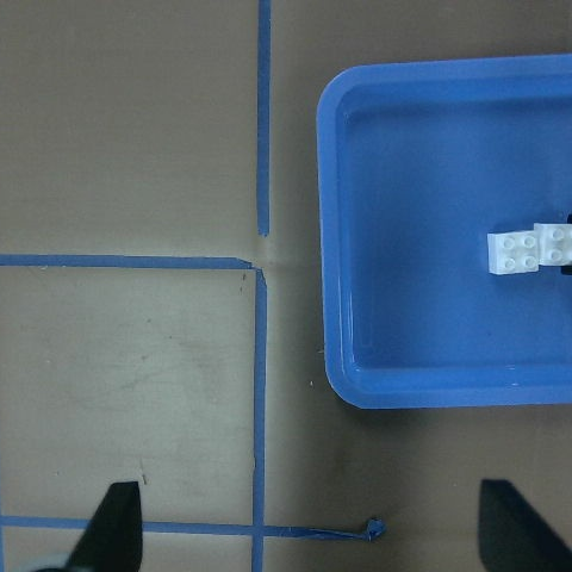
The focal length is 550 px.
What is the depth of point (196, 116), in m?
0.455
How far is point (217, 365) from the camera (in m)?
0.479
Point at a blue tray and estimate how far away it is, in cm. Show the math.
Pixel: (442, 154)
Opposite edges: (481, 59), (493, 403)
Size in the image = sqrt((493 - 481)**2 + (403 - 59)**2) = 344 px
Real size ~ 26.6 cm
Depth = focal length * real size / size in the image = 550 * 26.6 / 344 = 42.5 cm
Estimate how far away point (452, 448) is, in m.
0.478
